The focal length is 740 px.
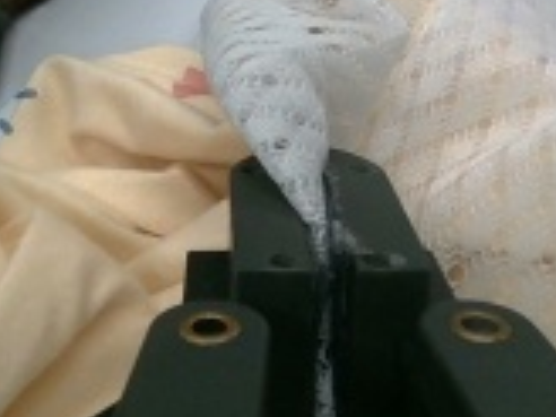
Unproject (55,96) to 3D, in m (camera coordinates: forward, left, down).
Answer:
(0.174, 0.053, -0.027)

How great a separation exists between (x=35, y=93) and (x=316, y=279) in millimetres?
116

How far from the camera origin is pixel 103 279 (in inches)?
5.47

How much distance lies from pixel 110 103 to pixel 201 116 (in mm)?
23

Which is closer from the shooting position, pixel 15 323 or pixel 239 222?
pixel 239 222

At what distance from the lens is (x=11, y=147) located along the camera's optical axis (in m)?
0.17

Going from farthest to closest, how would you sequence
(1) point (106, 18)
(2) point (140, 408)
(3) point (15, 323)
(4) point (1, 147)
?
(1) point (106, 18) > (4) point (1, 147) > (3) point (15, 323) > (2) point (140, 408)

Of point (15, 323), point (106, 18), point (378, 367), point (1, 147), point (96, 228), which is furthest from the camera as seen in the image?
point (106, 18)

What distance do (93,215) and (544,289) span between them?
0.10 m

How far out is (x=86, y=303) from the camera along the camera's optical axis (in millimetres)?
135

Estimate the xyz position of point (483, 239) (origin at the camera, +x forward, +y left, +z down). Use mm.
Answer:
(179, -49, 7)

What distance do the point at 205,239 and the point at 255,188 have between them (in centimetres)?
4.9

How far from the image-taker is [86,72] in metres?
0.17

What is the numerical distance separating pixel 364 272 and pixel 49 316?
71 millimetres

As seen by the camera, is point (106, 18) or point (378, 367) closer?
point (378, 367)

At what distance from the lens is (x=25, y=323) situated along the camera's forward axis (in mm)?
126

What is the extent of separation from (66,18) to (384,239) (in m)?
0.25

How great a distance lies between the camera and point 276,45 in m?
0.13

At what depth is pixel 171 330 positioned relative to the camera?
0.07 meters

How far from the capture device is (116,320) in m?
0.14

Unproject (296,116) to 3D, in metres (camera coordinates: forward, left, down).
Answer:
(0.110, -0.003, -0.014)

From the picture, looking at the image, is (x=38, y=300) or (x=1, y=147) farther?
(x=1, y=147)

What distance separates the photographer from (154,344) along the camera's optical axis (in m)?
0.07
